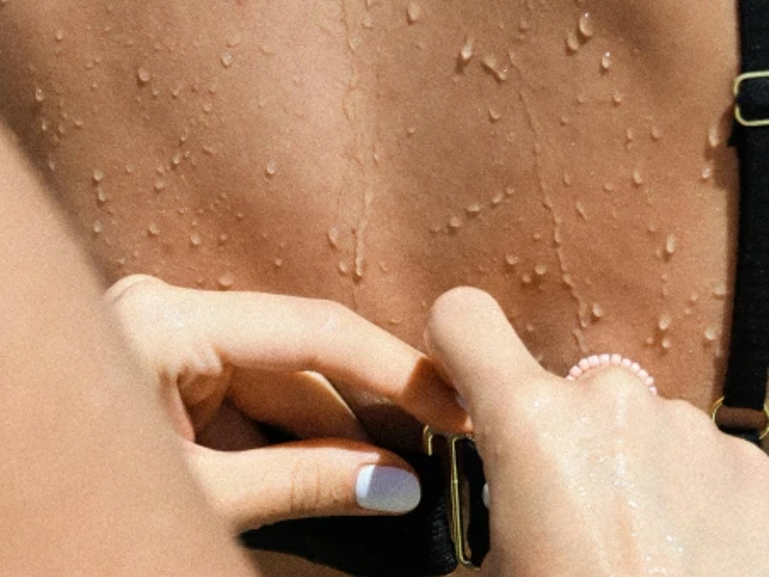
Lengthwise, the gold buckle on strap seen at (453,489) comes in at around 3.1 cm.
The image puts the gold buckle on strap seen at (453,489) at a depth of 48.3 cm.
